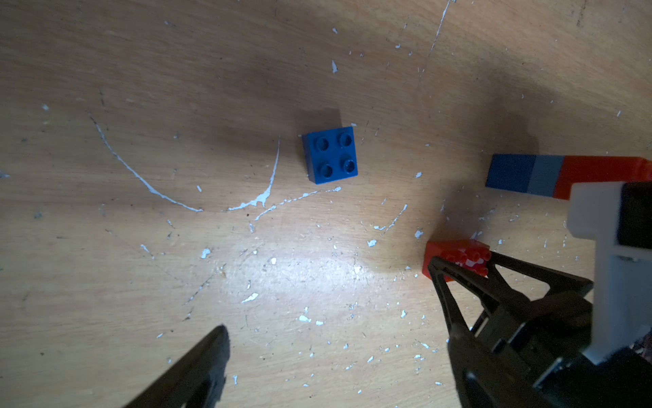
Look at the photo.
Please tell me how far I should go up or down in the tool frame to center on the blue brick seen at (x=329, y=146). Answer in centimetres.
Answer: Up 5.3 cm.
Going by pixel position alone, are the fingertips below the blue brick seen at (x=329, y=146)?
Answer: Yes.
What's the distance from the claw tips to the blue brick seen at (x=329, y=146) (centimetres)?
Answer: 10.2 cm.
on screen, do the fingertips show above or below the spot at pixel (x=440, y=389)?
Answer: Above.
